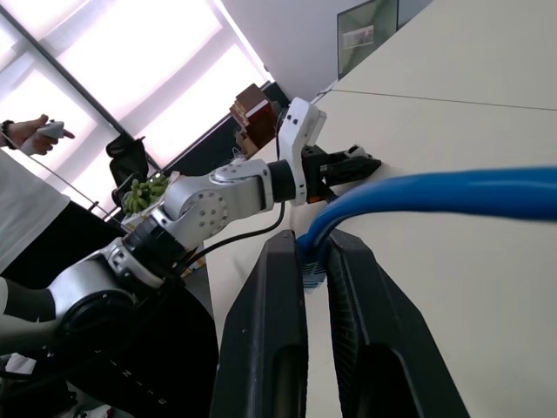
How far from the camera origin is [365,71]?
716mm

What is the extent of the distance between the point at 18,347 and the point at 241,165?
0.266 m

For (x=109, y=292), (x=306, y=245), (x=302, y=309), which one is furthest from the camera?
(x=109, y=292)

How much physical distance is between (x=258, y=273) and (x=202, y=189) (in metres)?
0.274

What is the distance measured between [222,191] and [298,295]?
0.293m

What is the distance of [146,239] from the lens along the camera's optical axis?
33.9 centimetres

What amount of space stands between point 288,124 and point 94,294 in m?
0.262

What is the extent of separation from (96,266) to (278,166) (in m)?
0.217

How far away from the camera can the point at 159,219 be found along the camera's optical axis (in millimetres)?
341

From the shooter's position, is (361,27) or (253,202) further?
(361,27)

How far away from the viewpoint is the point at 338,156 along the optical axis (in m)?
0.415

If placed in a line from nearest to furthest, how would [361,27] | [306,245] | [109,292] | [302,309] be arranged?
1. [302,309]
2. [306,245]
3. [109,292]
4. [361,27]

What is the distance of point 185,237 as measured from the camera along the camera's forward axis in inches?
13.63

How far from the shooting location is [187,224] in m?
0.341

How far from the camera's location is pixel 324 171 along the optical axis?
407mm

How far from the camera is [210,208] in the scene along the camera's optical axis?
34.7 centimetres

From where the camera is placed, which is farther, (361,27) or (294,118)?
(361,27)

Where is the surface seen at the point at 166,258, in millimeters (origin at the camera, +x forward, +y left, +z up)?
(347, 108, -49)

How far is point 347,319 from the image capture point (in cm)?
6.6

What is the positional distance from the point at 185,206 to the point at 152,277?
81 millimetres

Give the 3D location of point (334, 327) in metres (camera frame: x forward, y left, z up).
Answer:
(0.074, -0.013, -0.025)

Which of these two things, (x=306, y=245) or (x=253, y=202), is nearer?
(x=306, y=245)

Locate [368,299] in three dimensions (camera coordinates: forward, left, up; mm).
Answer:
(66, -18, -17)
